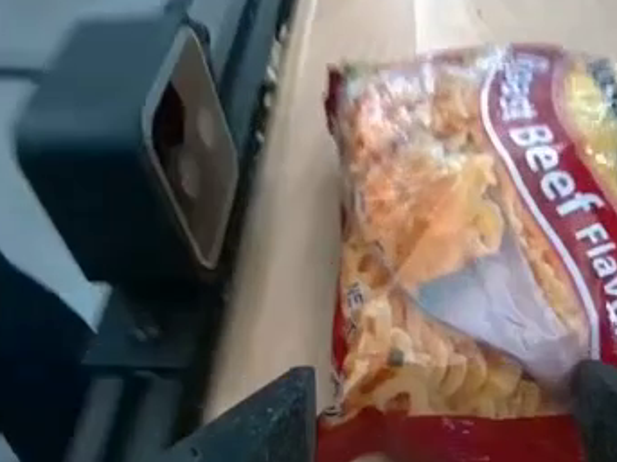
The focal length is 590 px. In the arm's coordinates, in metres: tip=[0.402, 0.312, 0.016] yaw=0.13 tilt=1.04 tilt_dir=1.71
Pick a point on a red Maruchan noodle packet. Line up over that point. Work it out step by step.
Red Maruchan noodle packet: at (572, 234)
Where the gripper would land: (446, 398)
Offset right in the picture ~ 0.025 m
Offset up in the picture ~ 0.027 m
Picture right, in the arm's axes = (cos(yaw), sin(yaw)) = (cos(0.13), sin(0.13)) = (0.992, 0.130)
Picture up, in the arm's axes = (-sin(yaw), cos(yaw)) = (-0.130, 0.992)
Move = offset right * picture right + offset up * picture up = 0.025 * (0.992, 0.130) + 0.027 * (-0.130, 0.992) = (0.021, 0.030) m
Target = tip + move = (0.402, 0.312) + (0.021, 0.030) = (0.423, 0.342) m
Distance to move = sqrt(0.021**2 + 0.030**2) = 0.037 m
Lined up already (within 0.02 m)? 0.037 >= 0.02, so no
